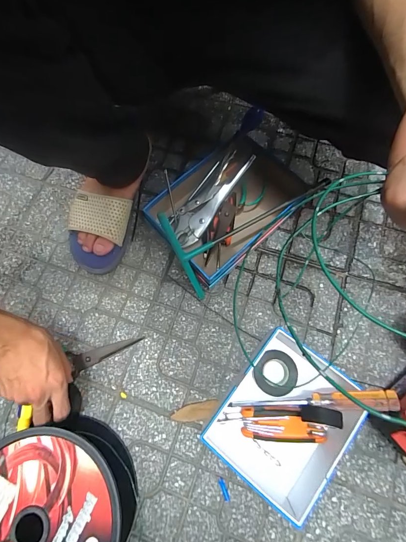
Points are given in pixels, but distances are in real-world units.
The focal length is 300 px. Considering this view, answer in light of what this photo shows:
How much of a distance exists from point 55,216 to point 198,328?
347 millimetres

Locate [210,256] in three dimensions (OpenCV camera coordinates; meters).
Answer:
(0.012, -0.026, 0.515)

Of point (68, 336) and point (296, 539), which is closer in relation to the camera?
point (296, 539)

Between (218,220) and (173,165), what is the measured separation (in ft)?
0.57

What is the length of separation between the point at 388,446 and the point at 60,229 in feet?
2.09

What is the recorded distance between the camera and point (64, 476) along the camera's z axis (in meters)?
0.38

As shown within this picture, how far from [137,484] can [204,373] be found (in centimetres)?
17.4

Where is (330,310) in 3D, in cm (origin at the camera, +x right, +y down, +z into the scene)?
(21.2, 6.4, 51.5)

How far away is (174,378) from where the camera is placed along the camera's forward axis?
0.49m

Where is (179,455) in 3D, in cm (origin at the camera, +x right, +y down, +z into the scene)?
(-3.5, 26.6, 46.2)

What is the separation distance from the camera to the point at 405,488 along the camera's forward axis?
0.44 metres

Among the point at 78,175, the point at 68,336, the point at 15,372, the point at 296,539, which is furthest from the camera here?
the point at 78,175

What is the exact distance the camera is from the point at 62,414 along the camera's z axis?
1.361ft

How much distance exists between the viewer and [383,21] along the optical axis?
0.765ft

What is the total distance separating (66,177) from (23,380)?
39.4cm

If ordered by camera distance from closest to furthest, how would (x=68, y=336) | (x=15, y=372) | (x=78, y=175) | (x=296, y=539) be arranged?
(x=15, y=372) → (x=296, y=539) → (x=68, y=336) → (x=78, y=175)

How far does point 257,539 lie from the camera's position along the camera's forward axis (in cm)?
43.3

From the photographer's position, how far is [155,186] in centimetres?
59.6

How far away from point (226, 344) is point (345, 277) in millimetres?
234

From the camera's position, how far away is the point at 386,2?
9.08 inches

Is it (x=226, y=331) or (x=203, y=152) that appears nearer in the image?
(x=226, y=331)

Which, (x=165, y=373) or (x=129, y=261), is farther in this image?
(x=129, y=261)

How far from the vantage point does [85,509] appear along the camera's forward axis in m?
0.37
